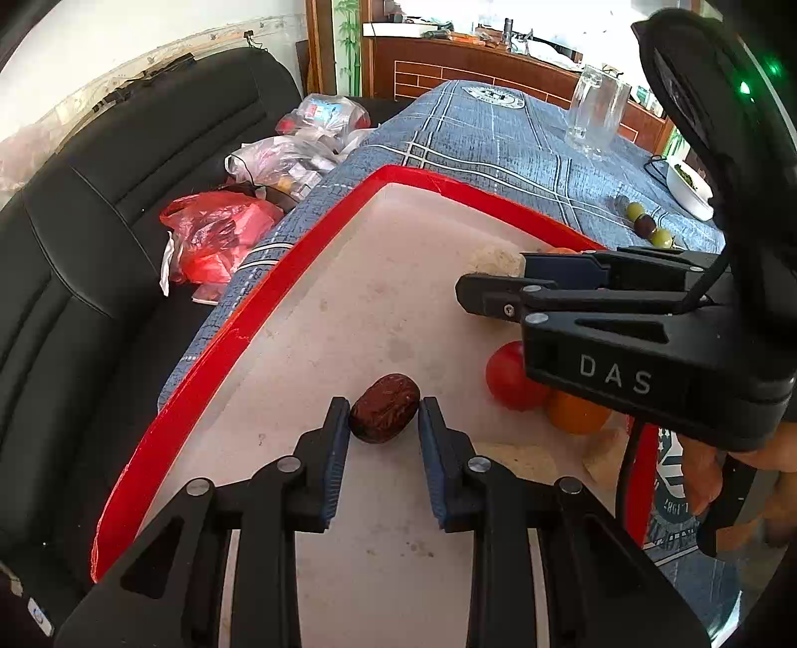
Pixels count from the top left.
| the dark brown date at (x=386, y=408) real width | 2 cm. |
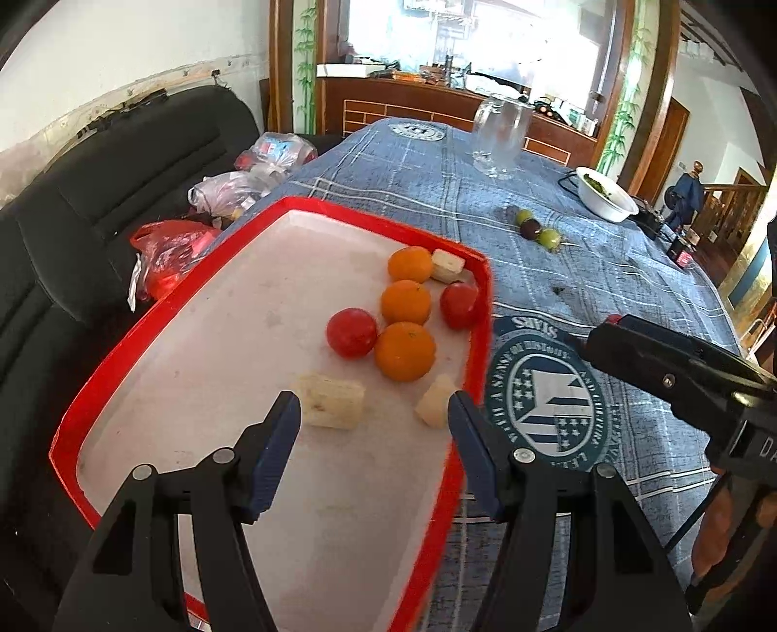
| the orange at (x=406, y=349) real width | 4 cm. |
